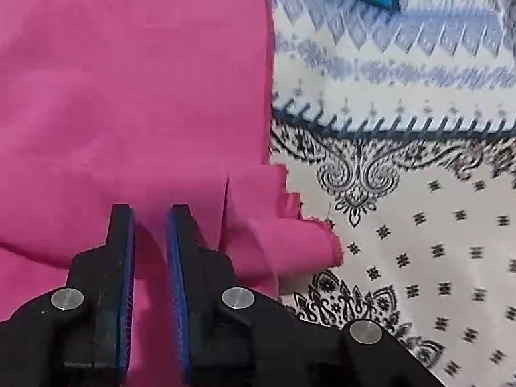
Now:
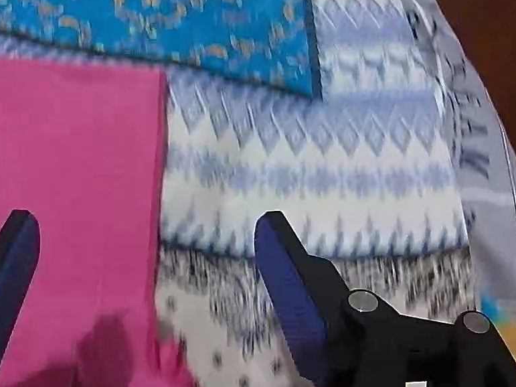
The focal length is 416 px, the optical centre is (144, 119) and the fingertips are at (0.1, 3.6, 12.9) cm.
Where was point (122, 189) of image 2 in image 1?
[238, 63]
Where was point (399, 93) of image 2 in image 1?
[467, 12]
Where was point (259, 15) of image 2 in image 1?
out of view
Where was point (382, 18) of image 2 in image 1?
out of view
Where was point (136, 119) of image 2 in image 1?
[246, 8]
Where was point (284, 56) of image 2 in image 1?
out of view
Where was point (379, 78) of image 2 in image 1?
out of view
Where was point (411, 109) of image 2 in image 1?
[478, 24]
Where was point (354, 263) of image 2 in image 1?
[443, 139]
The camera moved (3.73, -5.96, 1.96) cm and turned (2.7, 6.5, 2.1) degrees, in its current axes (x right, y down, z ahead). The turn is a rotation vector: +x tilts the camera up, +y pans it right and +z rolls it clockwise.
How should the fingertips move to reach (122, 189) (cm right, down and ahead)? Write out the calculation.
Match in image 1: (238, 63)
Lens distortion: small
With the camera's turn undone = (238, 63) rotated by (-2.7, -6.5, -2.1) degrees = (187, 81)
Parallax in y = 81 - 189 = -108 px
Pixels from centre = 81 - 119 = -38 px
Depth = (focal length * move down - pixels from centre * move ahead) / parallax = (416 * (-5.96) - (-38) * 1.96) / (-108) = (-2479.36 - (-74.48)) / (-108) = -2404.88 / (-108) = 22.3 cm
Right of the camera = (x - centre x) * depth / focal length = (122 - 144) * 22.3 / 416 = -1.2 cm
Down from the camera = (y - centre y) * depth / focal length = (189 - 119) * 22.3 / 416 = 3.8 cm
Offset = (right, down, depth) - fingertips = (-1.2, 3.8, 22.3) - (0.1, 3.6, 12.9) = (-1.3, 0.2, 9.4) cm
Between the fingers? no
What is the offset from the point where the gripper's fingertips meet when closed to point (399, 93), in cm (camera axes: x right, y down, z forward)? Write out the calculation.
Match in image 1: (467, 12)
Lens distortion: too large to triangulate
Depth by eye ≈ 24.1 cm
Right of the camera ≈ 17.2 cm
Down from the camera ≈ -1.8 cm
Offset = (right, down, depth) - fingertips = (17.2, -1.8, 24.1) - (0.1, 3.6, 12.9) = (17.1, -5.4, 11.2) cm
Between the fingers? no
